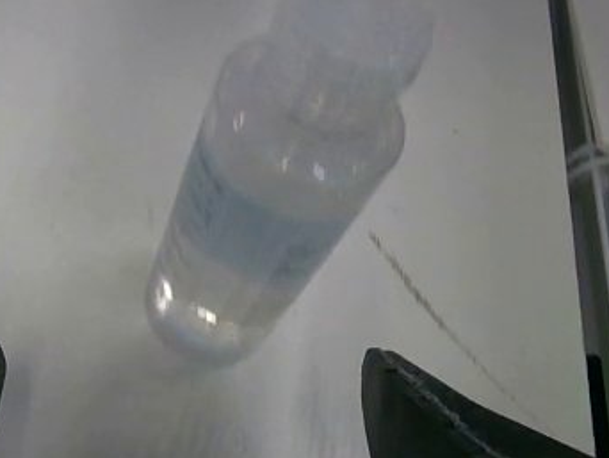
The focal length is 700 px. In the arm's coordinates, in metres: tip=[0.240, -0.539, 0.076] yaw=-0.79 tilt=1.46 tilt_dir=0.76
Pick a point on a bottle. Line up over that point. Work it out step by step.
Bottle: pixel (301, 129)
Spot straight below the gripper: (138, 447)
Error right in the image ≈ 0.014 m
Error up in the image ≈ 0.030 m
Image right, in the arm's axes = (cos(yaw), sin(yaw)) = (cos(-0.79), sin(-0.79)) = (0.704, -0.710)
Image up, in the arm's axes = (-sin(yaw), cos(yaw)) = (0.710, 0.704)
Move = error right * image right + error up * image up = 0.014 * (0.704, -0.710) + 0.030 * (0.710, 0.704) = (0.031, 0.011) m
New position = tip + move = (0.240, -0.539) + (0.031, 0.011) = (0.271, -0.528) m
Distance to move = sqrt(0.031^2 + 0.011^2) = 0.033 m
Lined up already (within 0.02 m)? 0.033 >= 0.02, so no
